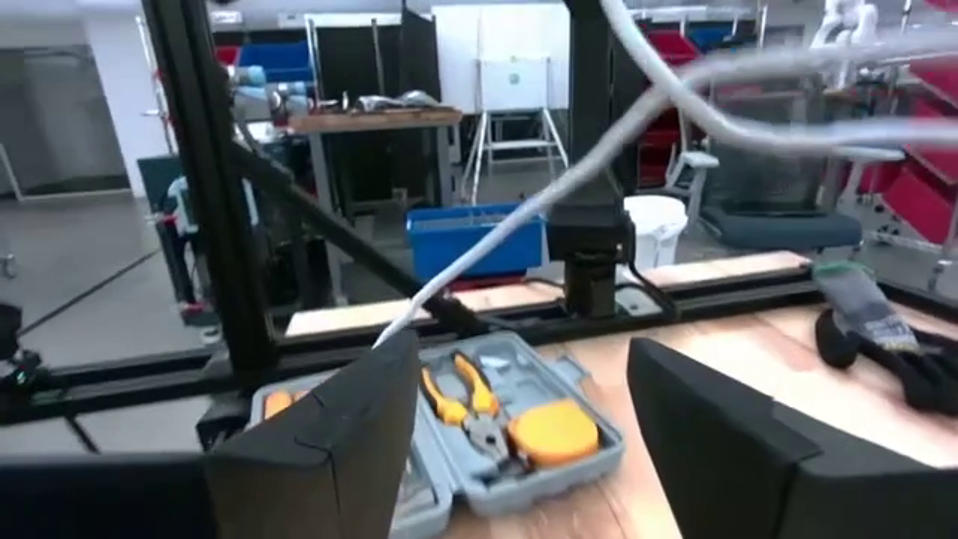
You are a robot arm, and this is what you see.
Q: What planar nudge makes the fingers point straight at the grey tool case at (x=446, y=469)? A rough figure will do. Write numbers in words.
A: Left: one inch and down: seven inches
Q: Forward gap along the gripper's pointing direction between gripper tips and the grey tool case? A rough figure will do. Write numbers in words.
A: Six inches
